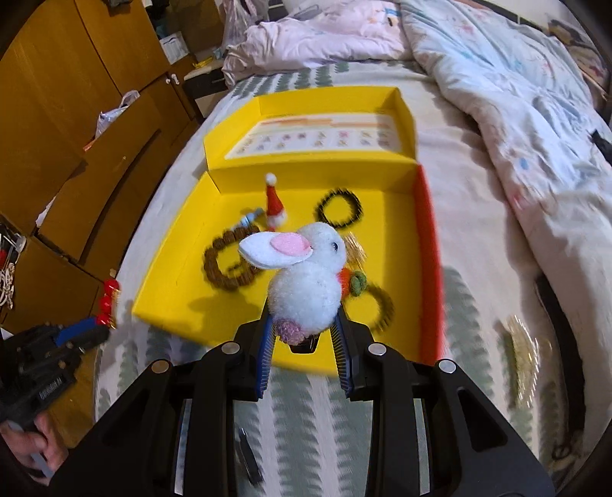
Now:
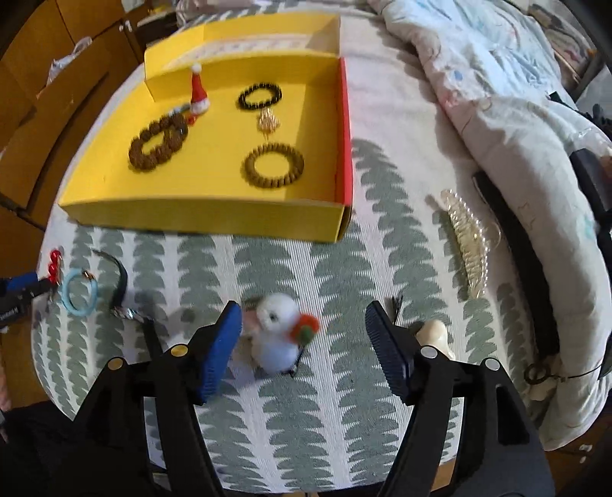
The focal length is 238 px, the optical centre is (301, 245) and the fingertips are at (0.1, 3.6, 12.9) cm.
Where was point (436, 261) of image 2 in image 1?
[495, 383]
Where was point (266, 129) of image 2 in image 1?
[352, 261]
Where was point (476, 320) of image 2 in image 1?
[518, 422]
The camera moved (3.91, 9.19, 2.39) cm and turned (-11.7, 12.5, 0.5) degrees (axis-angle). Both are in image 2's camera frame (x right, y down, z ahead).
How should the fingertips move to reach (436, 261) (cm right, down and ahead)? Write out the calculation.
In image 1: (495, 383)
Lens distortion: too large to triangulate
Depth by eye ~ 19.8 cm
Right of the camera ~ 12.7 cm
Down from the camera ~ 1.5 cm
From the fingertips = (right, down, depth) - fingertips = (12.7, 1.5, 19.8) - (0.1, 3.6, 12.9) = (12.6, -2.1, 6.9) cm
Between the fingers? no
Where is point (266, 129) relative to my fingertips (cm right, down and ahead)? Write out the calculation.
In image 1: (352, 261)
Lens distortion: too large to triangulate
Depth by eye ~ 24.2 cm
Right of the camera ~ -4.0 cm
Down from the camera ~ -13.0 cm
From the fingertips = (right, down, depth) - fingertips = (-4.0, -13.0, 24.2) - (0.1, 3.6, 12.9) = (-4.1, -16.6, 11.3) cm
Between the fingers? no
